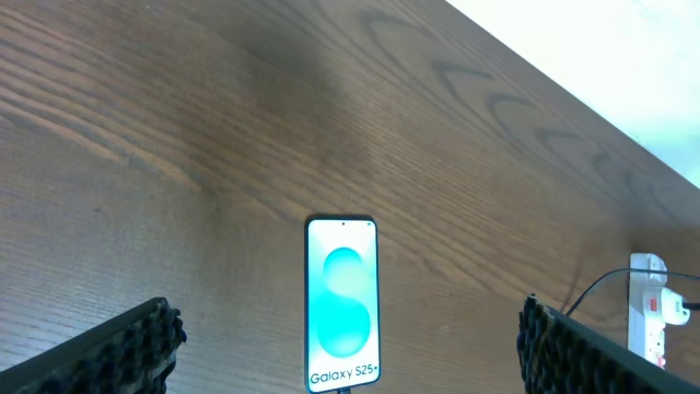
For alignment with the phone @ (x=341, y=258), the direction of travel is left.
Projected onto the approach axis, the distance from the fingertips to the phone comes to eight inches.
